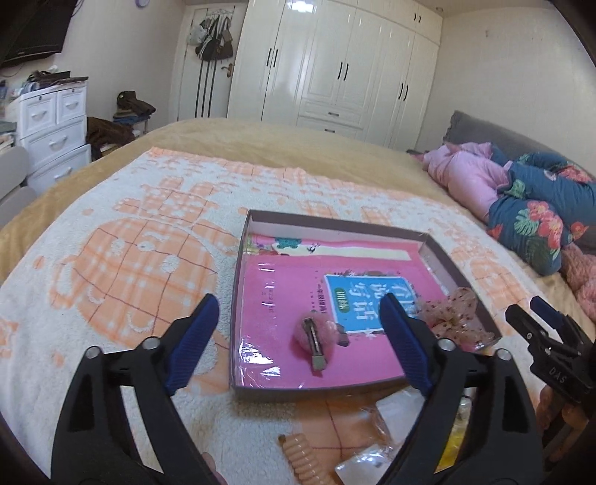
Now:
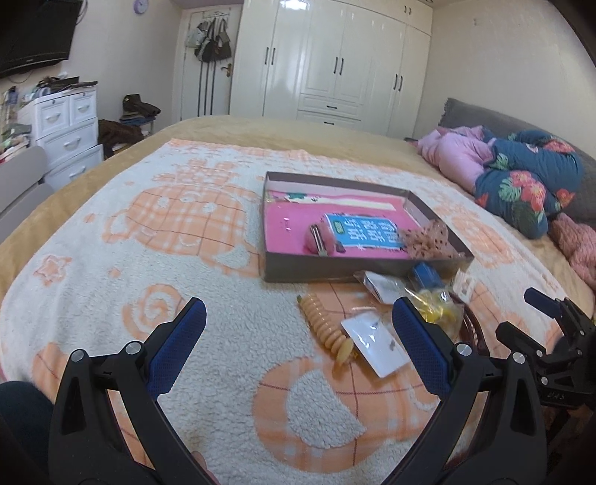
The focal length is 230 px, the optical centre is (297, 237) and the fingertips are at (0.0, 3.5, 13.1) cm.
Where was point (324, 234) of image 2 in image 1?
[322, 332]
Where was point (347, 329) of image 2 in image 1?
[342, 476]
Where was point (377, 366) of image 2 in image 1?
out of view
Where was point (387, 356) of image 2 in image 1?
out of view
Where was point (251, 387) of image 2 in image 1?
out of view
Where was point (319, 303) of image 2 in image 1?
[306, 443]
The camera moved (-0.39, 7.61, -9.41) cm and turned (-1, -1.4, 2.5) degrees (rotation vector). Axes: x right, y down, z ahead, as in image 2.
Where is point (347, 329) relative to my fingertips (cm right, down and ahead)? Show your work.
Match in image 1: (342, 476)
Lens distortion: too large to triangulate
Estimated depth: about 18.1 cm
Right of the camera: about 4.2 cm
Down from the camera: about 7.8 cm
Offset = (right, down, depth) - fingertips = (4.2, 7.8, 18.1) - (0.0, 3.5, 13.1) = (4.2, 4.3, 5.0) cm
Between the fingers? no
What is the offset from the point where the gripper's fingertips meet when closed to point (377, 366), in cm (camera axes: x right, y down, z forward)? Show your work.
Match in image 1: out of view, so can't triangulate
Estimated depth: about 15.2 cm
Right of the camera: about 6.3 cm
Down from the camera: about 10.1 cm
Offset = (right, down, depth) - fingertips = (6.3, 10.1, 15.2) - (0.0, 3.5, 13.1) = (6.3, 6.6, 2.1) cm
Between the fingers? no
